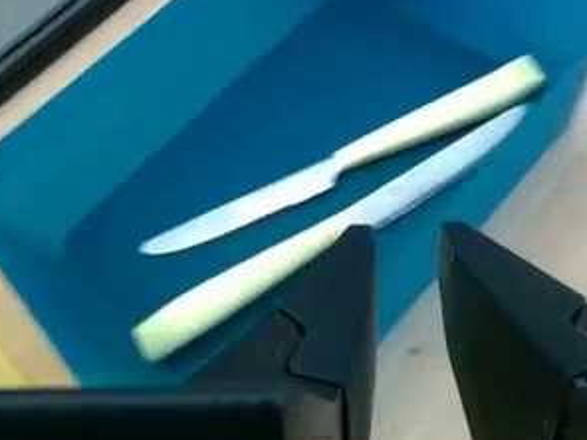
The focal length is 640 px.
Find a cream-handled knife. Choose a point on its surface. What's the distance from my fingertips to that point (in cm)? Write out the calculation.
Where the fingertips would meet: at (400, 246), depth ≈ 11.0 cm
Cream-handled knife: at (486, 96), depth ≈ 31.5 cm
Forward = object depth − fingertip depth = 31.5 − 11.0 = 20.5 cm
Right of the fingertips ≈ 6.2 cm
Down from the fingertips ≈ -3.8 cm
Total distance = √(forward² + right² + down²) = √(20.5² + 6.2² + (-3.8)²) = 21.8 cm
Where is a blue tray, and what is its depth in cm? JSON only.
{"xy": [359, 10], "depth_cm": 38.3}
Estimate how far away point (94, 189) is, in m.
0.346
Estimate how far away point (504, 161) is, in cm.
27.0
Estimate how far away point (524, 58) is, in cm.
32.2
